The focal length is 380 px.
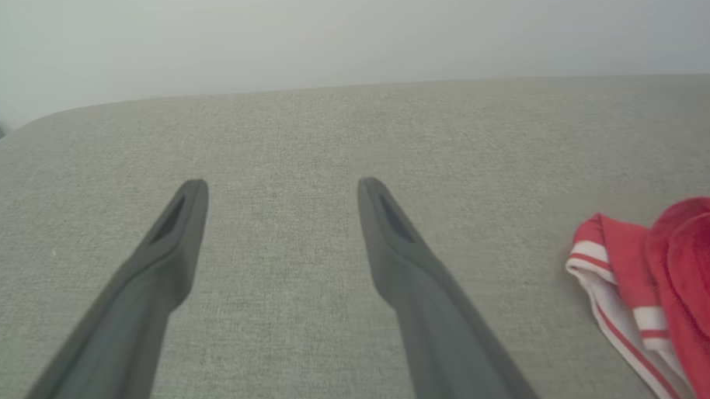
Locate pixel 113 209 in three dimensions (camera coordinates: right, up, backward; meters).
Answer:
(-0.174, -0.008, -0.253)

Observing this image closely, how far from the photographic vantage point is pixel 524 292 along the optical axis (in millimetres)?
213

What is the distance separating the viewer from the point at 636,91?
400 millimetres

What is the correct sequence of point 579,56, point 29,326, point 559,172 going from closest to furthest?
1. point 29,326
2. point 559,172
3. point 579,56

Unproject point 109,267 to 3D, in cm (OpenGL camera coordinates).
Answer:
(-14.8, -4.2, -21.5)

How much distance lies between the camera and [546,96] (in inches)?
15.47

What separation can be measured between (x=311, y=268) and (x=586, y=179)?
200 millimetres

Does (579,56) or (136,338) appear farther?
(579,56)

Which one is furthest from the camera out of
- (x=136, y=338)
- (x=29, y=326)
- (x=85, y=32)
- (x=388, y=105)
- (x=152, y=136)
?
(x=85, y=32)

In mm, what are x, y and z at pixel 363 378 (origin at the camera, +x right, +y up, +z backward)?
(3, -80, -179)

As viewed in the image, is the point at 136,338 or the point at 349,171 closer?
the point at 136,338

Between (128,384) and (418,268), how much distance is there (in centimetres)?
5.5

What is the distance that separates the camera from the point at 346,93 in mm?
414

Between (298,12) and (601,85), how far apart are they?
39.9 cm

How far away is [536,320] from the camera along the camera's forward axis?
0.202 m

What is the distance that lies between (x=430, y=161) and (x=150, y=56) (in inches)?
20.78

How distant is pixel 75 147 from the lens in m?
0.325

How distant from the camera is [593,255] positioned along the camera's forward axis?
20.3cm

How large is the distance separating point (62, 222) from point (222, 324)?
6.15 inches

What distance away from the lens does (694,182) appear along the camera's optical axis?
0.280 m

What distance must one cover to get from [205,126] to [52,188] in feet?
0.463

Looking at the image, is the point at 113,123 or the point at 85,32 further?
the point at 85,32

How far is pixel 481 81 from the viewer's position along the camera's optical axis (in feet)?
1.422
